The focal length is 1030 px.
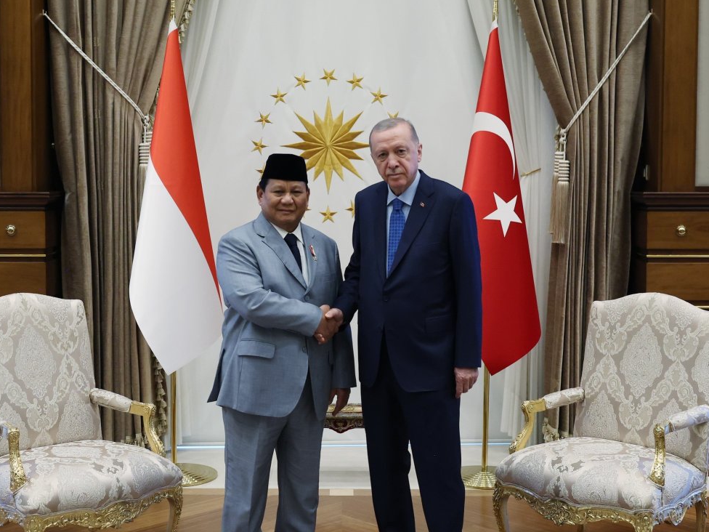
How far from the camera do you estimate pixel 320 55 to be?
5.59 metres

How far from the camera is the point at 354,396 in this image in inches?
224

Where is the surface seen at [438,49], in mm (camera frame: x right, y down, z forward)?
(456, -1178, 5595)

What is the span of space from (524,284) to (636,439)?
1140mm

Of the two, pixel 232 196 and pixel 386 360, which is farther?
pixel 232 196

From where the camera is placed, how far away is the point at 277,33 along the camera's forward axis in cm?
559

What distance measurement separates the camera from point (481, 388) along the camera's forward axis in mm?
5712

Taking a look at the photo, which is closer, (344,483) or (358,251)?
(358,251)

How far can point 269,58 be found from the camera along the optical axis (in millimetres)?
5594

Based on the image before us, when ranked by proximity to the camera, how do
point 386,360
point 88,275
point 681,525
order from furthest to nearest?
point 88,275 > point 681,525 > point 386,360

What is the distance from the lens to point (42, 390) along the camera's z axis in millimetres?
4096

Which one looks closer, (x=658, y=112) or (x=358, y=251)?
(x=358, y=251)

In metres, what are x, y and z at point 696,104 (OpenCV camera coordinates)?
(1.72, -0.82, 5.20)

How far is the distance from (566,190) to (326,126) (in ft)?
4.38

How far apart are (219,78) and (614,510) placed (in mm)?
3155

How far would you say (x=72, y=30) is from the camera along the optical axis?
529 centimetres

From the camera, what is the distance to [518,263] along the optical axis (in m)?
4.99

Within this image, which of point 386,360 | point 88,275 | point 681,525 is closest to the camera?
point 386,360

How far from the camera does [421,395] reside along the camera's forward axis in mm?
3530

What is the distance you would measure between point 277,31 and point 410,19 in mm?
724

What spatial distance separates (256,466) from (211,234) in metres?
2.27

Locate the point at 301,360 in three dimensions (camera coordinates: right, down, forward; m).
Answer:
(-0.18, 0.33, 3.60)

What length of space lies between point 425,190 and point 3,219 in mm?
2551
